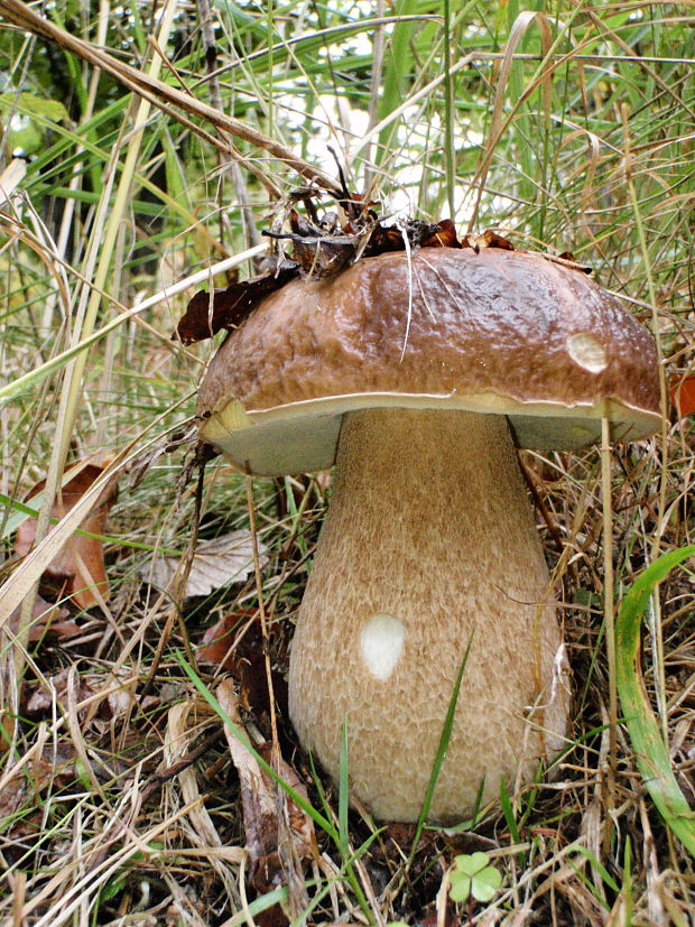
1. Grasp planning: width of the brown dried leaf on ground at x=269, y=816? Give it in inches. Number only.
0.7
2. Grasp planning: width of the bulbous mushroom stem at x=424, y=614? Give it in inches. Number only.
2.8
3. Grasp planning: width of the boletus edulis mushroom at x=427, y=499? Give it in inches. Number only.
4.7
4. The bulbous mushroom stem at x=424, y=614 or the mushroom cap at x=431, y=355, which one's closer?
mushroom cap
